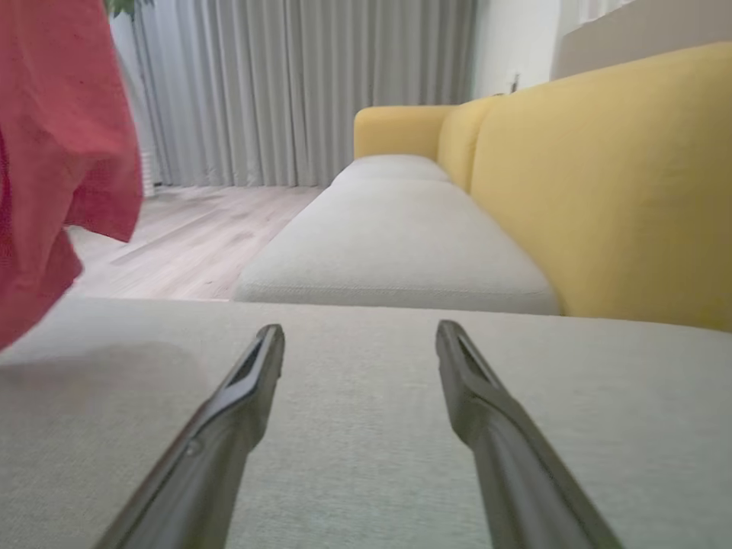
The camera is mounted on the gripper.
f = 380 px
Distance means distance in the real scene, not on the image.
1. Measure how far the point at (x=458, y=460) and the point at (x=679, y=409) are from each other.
18.7 centimeters
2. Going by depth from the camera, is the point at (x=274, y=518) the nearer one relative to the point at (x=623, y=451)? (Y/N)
Y
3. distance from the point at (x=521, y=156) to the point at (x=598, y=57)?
62.0 centimeters
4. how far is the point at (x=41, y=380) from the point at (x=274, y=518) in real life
25.4 centimeters
